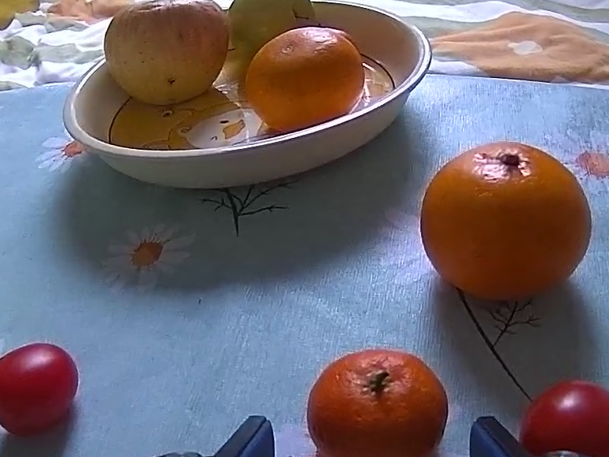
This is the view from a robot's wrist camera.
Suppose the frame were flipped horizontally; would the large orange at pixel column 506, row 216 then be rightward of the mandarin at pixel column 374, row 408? No.
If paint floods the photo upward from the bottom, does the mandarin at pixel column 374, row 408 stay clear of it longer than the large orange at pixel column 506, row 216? No.
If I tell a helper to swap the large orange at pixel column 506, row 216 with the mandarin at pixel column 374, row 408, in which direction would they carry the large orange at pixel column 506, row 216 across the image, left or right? Left.
